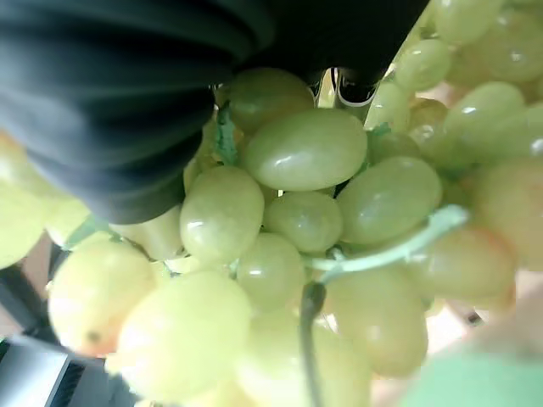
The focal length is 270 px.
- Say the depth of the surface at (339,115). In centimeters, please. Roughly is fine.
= 7
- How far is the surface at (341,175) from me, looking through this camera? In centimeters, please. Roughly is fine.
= 8
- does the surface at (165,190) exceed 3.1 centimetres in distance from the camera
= yes
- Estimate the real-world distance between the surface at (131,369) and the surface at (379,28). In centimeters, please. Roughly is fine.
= 10
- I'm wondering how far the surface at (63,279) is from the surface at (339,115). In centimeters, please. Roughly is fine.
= 9
